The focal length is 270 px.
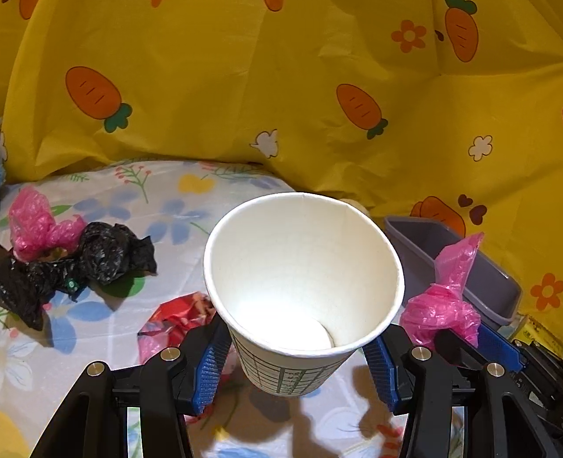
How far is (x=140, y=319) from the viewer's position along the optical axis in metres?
0.219

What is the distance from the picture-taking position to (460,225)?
0.532m

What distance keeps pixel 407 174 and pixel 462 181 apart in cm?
16.2

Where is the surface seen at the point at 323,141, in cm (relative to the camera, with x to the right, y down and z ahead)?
(9.3, -19.8, 57.6)

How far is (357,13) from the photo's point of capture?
0.409m

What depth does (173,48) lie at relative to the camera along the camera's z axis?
33.1 centimetres

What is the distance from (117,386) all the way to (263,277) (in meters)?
0.079

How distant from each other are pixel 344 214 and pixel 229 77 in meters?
0.359

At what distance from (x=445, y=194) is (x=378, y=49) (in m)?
0.362

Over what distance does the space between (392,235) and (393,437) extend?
0.801 ft

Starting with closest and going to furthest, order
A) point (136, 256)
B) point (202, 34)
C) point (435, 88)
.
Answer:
point (136, 256), point (202, 34), point (435, 88)

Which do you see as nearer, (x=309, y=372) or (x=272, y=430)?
(x=309, y=372)

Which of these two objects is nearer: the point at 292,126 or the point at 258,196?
the point at 258,196

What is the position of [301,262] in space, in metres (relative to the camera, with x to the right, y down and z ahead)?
(0.009, 0.016, 0.124)

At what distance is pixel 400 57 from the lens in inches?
18.50

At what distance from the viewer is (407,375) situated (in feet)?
0.218

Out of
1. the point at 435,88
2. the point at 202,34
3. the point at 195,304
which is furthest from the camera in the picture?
the point at 435,88

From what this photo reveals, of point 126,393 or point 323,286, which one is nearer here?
point 126,393

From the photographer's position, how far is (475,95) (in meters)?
0.440

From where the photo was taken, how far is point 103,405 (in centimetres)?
5.1

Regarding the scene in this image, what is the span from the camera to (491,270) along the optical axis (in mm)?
375

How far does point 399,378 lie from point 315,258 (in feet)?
0.219

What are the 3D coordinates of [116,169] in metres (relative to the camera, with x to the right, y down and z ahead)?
(-0.302, -0.111, 0.414)
